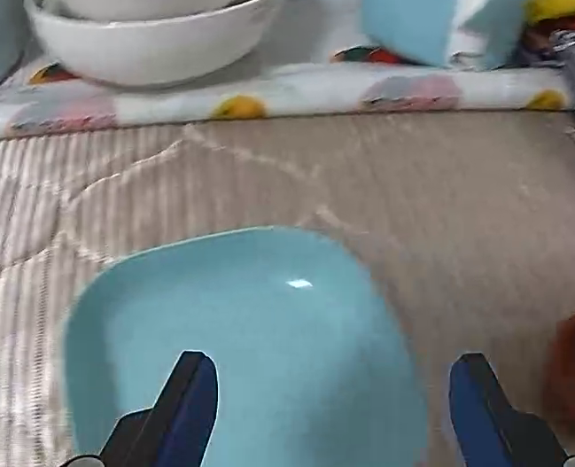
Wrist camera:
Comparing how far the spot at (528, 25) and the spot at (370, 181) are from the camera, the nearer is the spot at (370, 181).
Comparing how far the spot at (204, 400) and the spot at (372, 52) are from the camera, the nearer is the spot at (204, 400).
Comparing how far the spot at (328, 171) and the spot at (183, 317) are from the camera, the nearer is the spot at (183, 317).
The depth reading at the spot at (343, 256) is 9.9in.
